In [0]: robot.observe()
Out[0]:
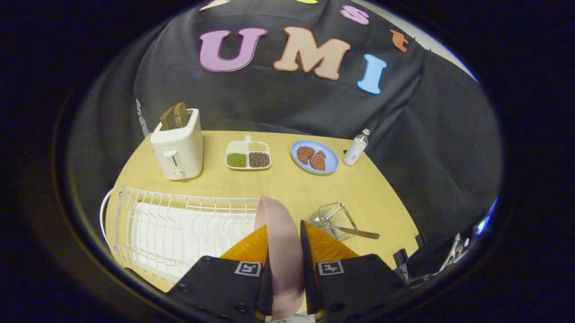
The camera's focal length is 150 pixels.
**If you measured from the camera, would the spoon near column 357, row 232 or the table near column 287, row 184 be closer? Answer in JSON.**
{"estimate": "spoon"}

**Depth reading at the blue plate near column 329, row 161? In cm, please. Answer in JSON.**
{"estimate_cm": 60.4}

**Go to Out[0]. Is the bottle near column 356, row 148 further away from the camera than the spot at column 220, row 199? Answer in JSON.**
{"estimate": true}

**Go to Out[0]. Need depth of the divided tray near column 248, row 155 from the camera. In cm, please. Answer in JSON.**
{"estimate_cm": 51.4}

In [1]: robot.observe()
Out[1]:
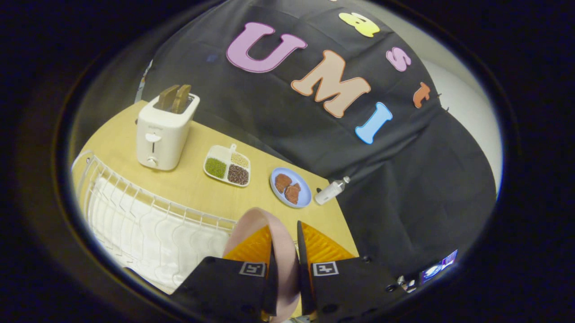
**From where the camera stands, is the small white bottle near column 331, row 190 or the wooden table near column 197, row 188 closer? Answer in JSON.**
{"estimate": "wooden table"}

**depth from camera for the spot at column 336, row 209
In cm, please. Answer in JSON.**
{"estimate_cm": 72.7}

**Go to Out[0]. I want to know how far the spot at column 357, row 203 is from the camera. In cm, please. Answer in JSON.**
{"estimate_cm": 46.5}

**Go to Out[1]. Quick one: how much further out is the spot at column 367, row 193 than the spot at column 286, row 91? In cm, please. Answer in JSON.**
{"estimate_cm": 46.3}

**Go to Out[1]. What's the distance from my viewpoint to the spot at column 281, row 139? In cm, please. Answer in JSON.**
{"estimate_cm": 83.7}

